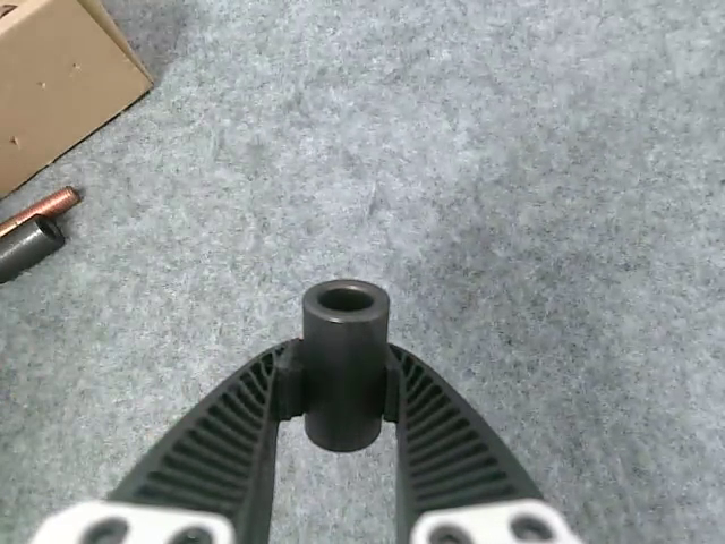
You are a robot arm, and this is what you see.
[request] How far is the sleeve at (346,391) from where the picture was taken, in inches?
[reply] 4.6in
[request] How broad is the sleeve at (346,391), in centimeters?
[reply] 1.9cm
